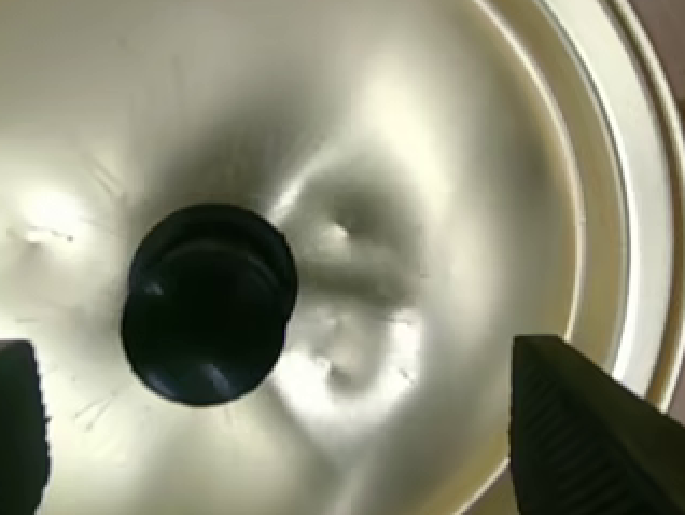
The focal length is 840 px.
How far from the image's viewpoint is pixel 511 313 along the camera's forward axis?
0.16 metres

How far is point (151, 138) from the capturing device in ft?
0.48

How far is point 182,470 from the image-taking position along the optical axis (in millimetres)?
158

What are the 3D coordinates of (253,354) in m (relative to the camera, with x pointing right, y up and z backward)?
(-0.013, -0.014, -0.127)

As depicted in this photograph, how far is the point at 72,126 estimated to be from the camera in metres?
0.14

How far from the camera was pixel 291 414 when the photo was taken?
0.16 metres

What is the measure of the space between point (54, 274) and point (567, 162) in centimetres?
9.5

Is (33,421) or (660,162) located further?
(660,162)

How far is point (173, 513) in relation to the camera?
16.1 centimetres

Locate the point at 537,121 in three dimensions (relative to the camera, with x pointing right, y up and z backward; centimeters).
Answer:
(3.6, 2.5, -15.4)

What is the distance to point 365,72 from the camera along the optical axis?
14.6cm

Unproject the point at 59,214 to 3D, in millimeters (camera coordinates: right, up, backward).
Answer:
(-49, 8, -147)

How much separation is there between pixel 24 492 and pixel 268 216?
0.184ft

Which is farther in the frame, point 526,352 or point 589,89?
point 589,89

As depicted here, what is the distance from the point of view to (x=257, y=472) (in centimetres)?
15.9

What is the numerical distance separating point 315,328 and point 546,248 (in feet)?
0.15

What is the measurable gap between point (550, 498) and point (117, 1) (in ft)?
0.34

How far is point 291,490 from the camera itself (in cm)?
16.1

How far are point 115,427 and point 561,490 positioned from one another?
0.09m

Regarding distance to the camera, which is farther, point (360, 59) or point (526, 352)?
point (360, 59)
